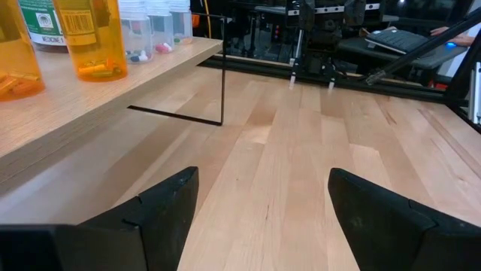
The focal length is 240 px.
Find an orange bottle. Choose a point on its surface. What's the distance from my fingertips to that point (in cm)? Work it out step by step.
Where the fingertips would meet: pixel (265, 181), depth ≈ 11.0 cm
Orange bottle: pixel (20, 75), depth ≈ 15.3 cm
Ahead = object depth - fingertip depth = 15.3 - 11.0 = 4.3 cm
Right of the fingertips ≈ -15.1 cm
Down from the fingertips ≈ -5.9 cm
Distance = √(ahead² + right² + down²) = √(4.3² + (-15.1)² + (-5.9)²) = 16.8 cm
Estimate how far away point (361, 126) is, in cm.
47.3
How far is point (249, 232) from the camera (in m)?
0.247
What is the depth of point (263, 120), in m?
0.463
